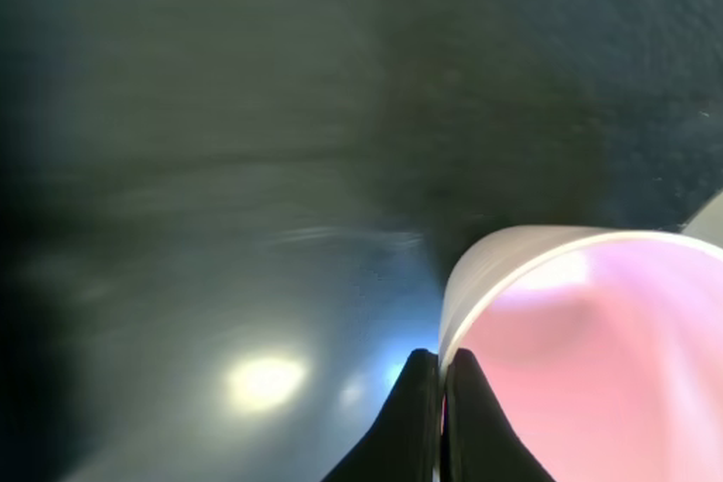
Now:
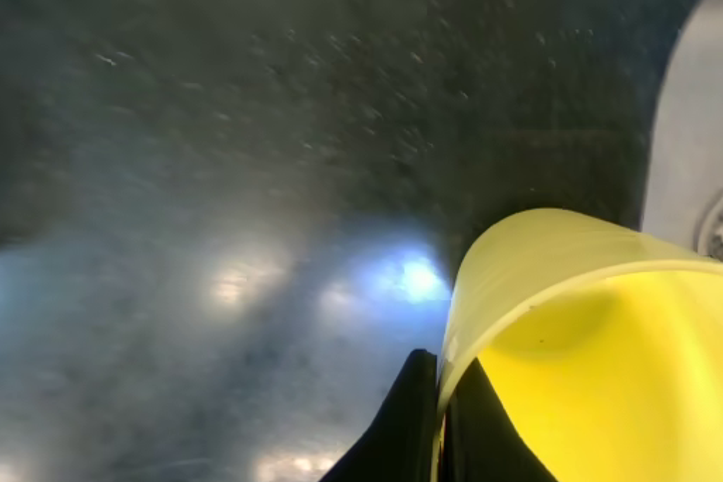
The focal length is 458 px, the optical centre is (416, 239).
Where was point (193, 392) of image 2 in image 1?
out of view
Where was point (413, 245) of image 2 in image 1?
hidden
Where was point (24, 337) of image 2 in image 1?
out of view
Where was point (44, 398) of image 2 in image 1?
out of view
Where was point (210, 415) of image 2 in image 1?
out of view
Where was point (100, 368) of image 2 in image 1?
out of view
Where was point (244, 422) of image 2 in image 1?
out of view
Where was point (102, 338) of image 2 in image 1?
out of view
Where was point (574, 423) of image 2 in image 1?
out of view
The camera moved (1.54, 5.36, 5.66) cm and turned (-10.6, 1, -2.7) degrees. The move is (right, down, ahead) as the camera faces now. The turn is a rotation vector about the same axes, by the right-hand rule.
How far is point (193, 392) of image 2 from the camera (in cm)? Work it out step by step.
Match in image 1: out of view, so can't triangulate
Depth: about 16.4 cm
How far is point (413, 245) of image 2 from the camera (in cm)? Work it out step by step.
Match in image 1: hidden, so can't triangulate
Depth: about 15.8 cm
